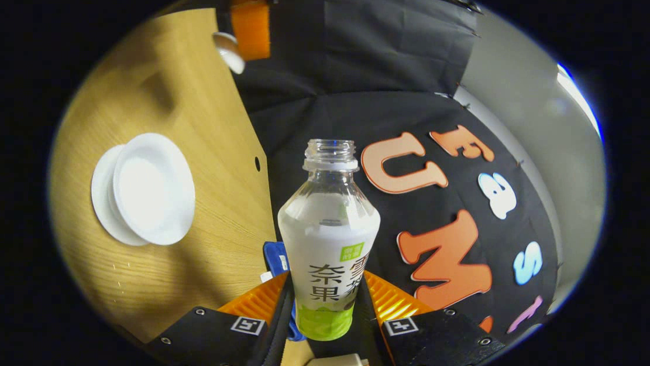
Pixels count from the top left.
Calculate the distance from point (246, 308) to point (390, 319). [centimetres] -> I get 8.0cm.
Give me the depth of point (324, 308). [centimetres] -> Maybe 10.1cm.
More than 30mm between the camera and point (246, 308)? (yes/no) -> Yes
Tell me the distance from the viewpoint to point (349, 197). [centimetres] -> It's 9.5cm away.
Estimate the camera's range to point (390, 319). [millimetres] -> Estimated at 68mm.
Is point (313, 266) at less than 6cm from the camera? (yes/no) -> No
